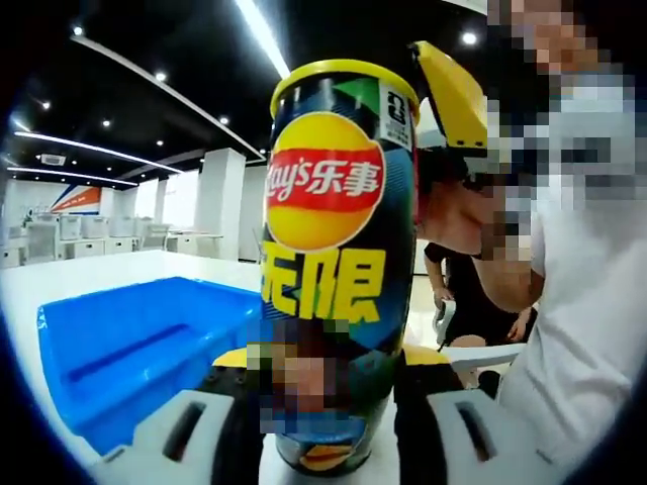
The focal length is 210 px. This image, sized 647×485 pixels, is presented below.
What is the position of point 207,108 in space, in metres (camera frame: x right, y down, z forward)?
(-1.962, -2.189, 2.447)

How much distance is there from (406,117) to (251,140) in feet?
15.502

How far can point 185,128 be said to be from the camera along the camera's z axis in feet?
9.472

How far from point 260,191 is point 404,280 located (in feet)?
17.493

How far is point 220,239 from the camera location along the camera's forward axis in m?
3.691

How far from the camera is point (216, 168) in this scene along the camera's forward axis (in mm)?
3732

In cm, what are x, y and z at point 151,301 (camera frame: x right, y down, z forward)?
(-22.3, 6.9, 18.8)

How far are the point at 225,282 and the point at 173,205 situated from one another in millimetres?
5729

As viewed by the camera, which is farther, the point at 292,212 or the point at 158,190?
the point at 158,190

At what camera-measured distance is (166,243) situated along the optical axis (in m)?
2.157

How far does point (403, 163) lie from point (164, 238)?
2.974 m

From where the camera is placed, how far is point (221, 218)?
3708 mm

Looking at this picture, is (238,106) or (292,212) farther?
(238,106)

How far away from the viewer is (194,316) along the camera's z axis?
0.231 meters

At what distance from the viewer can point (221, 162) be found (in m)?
3.724

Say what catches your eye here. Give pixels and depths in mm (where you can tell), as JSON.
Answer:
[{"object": "blue box", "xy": [142, 349]}, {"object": "chip container", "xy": [334, 273], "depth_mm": 55}]

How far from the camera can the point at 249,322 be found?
0.162 meters

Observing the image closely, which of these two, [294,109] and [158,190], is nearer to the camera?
[294,109]
